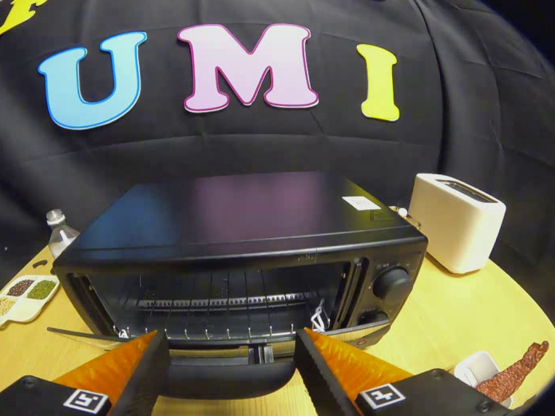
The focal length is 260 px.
Distance between the black toaster oven located at [236, 221] and point [156, 299] please
Report lengths in centimeters. Roughly is fine. Leave out the unit. -> 19
Let me know whether the knobs located at [392, 283] is farther from the camera than 10 centimeters. (Y/N) -> Y
Can you tell how far point [240, 251] is from the camera (centimeters)? Roughly is fine. Leave out the unit. -> 18
